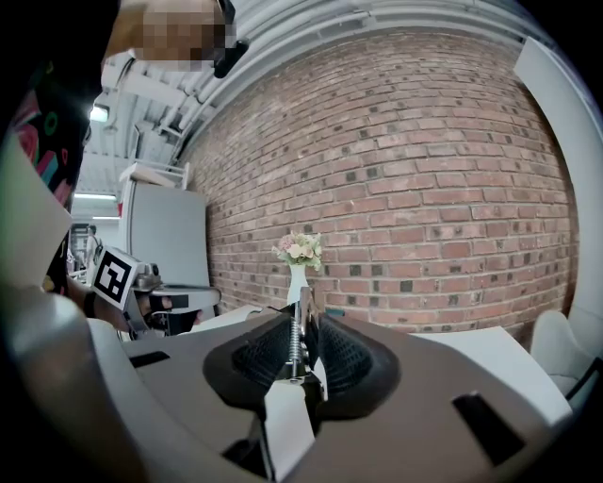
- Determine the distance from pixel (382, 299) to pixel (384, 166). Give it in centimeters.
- 49.3 cm
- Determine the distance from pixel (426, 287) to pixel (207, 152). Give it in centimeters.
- 190.0 cm
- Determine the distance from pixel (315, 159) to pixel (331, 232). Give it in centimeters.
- 33.7 cm
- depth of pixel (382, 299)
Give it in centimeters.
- Close to 46.7 cm.
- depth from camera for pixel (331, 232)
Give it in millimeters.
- About 562 mm.
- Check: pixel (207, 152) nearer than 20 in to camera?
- Nope.
